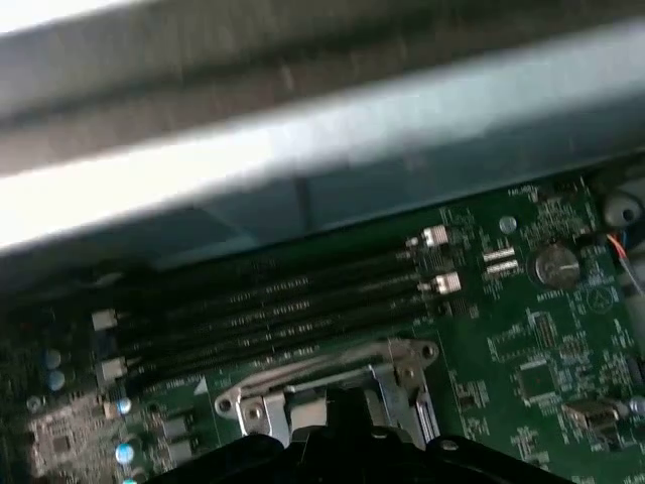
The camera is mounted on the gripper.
Relative to the camera, the spot at pixel (215, 324) sits at a depth of 179 millimeters.
In this image, the depth of the spot at pixel (249, 406) is roughly 172 millimeters.
As the crow flies, the spot at pixel (249, 406) to the spot at pixel (494, 188) is 149 millimeters.
